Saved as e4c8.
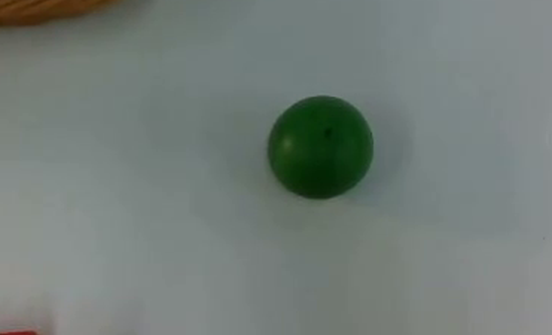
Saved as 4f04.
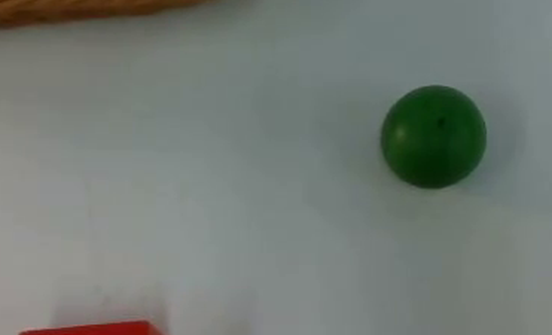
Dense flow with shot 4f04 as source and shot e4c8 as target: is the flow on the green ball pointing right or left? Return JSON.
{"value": "left"}

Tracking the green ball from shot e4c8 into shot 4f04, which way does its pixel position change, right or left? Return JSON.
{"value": "right"}

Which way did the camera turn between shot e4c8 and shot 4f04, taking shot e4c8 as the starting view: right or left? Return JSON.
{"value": "left"}

